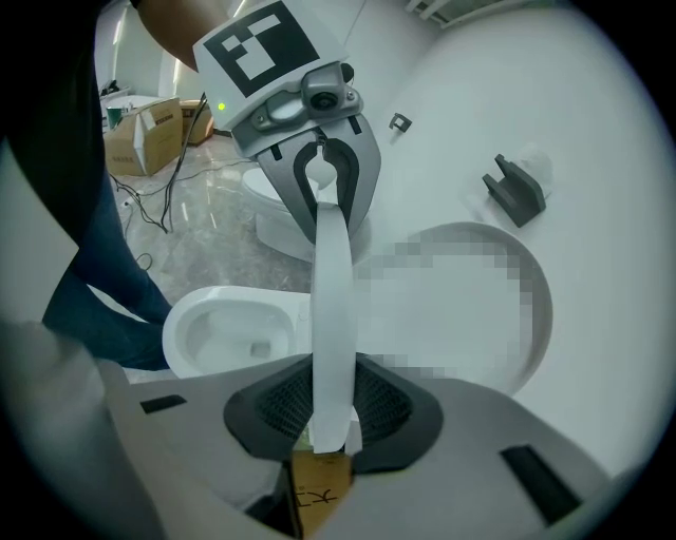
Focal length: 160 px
Roughly how much farther back than pixel (275, 354) is pixel (216, 230) in inches? Round it. Number only. 14
Work out how far pixel (465, 275) is from the camera's viewpoint. [inches] Round it. Number only. 10
Pixel (301, 205) and pixel (214, 366): how much farther off is the second one in inches? Round it. Number only. 12
what depth is pixel (249, 270) at
[inches] Round it. Number only. 37
